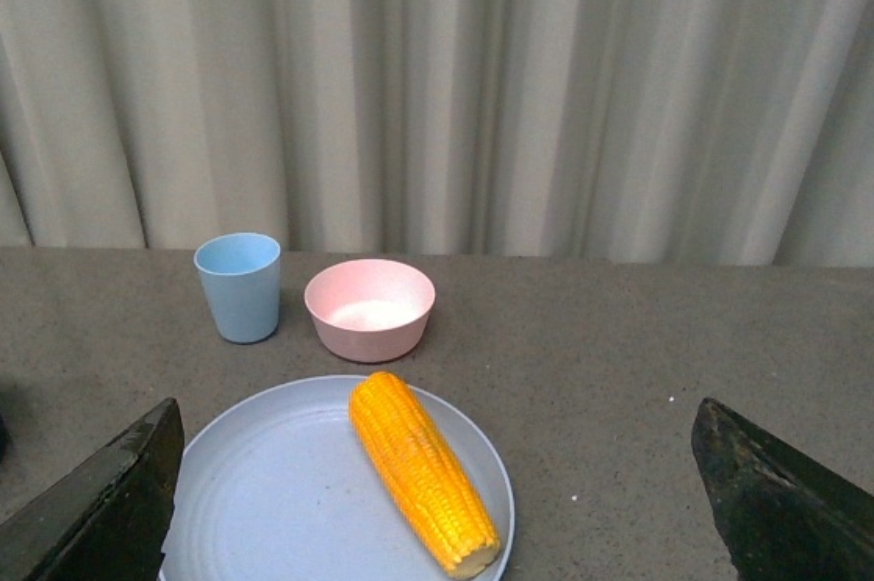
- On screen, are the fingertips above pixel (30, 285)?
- No.
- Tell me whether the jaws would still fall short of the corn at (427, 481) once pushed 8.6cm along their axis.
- Yes.
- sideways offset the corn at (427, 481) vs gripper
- Right by 2.4cm.
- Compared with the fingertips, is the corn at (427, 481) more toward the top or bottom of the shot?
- Bottom.
